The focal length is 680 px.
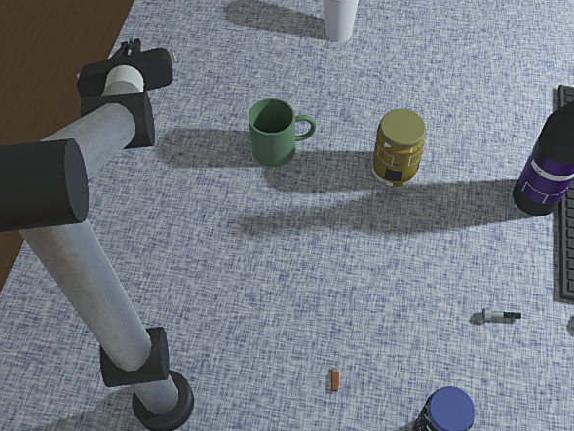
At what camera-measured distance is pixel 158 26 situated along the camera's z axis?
53.33 inches

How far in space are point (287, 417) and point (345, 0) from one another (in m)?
0.73

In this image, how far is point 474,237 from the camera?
1098 millimetres

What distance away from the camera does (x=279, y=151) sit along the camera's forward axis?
1.14 metres

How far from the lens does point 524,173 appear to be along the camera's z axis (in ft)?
3.52

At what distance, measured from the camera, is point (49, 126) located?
2.29 meters

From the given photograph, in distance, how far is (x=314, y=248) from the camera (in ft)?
3.59

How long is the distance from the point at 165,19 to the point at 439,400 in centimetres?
92.2

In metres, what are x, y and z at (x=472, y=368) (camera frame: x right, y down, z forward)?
(0.270, 0.223, 0.988)

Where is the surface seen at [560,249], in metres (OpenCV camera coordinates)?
(0.438, 0.054, 1.072)

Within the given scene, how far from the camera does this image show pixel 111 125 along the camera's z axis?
0.65 metres

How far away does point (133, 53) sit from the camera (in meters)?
0.92

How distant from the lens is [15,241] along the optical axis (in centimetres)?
207.5

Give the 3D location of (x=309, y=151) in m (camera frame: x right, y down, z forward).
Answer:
(0.040, -0.112, 1.193)
